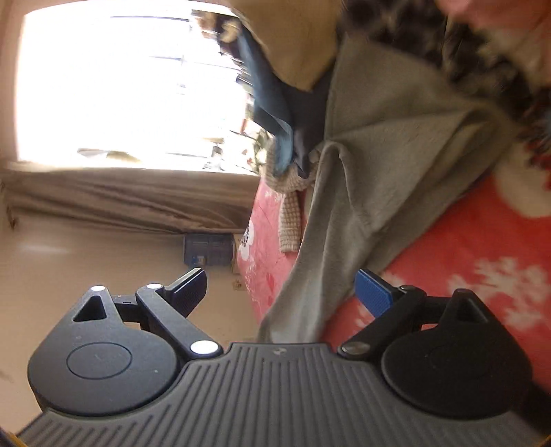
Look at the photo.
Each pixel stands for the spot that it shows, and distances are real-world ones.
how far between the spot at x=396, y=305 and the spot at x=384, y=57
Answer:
32 centimeters
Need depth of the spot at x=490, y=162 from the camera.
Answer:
20 centimeters
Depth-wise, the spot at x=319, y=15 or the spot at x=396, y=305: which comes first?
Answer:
The spot at x=396, y=305
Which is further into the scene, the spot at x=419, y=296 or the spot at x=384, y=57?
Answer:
The spot at x=384, y=57
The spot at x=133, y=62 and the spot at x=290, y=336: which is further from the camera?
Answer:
The spot at x=133, y=62
